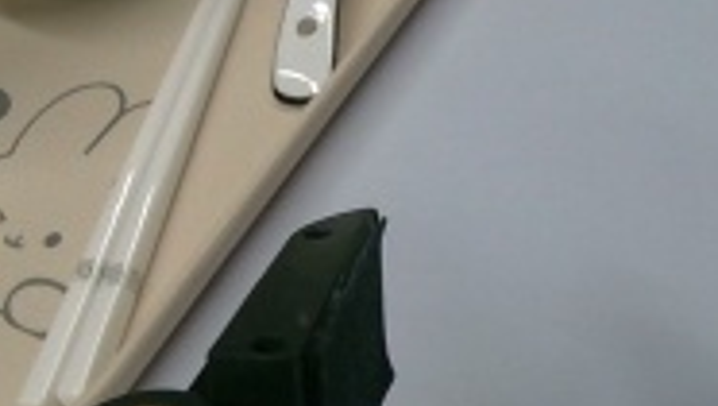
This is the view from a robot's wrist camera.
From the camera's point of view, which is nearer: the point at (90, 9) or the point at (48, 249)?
The point at (48, 249)
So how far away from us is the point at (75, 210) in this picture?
About 229mm
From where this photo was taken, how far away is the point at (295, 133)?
About 214mm
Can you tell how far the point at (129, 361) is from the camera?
About 190mm
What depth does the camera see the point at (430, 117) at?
About 221mm
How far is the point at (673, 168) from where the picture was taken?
About 192mm
